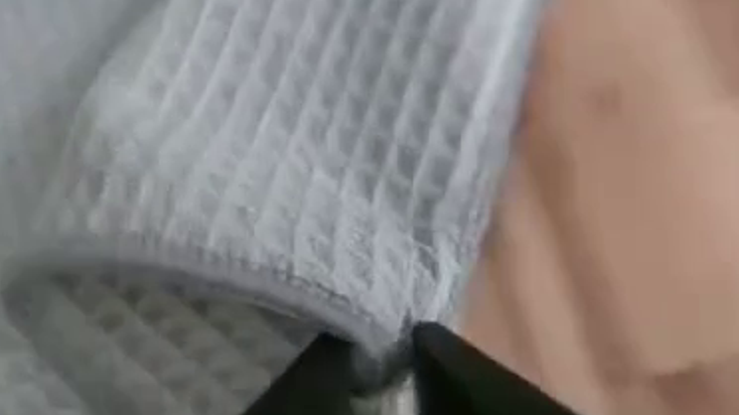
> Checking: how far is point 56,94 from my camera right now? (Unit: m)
0.147
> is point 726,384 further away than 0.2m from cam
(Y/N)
N.
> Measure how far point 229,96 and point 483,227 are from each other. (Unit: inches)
2.2
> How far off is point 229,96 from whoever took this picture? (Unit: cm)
12.2
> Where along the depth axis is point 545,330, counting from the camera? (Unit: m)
0.127
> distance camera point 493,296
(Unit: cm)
12.9
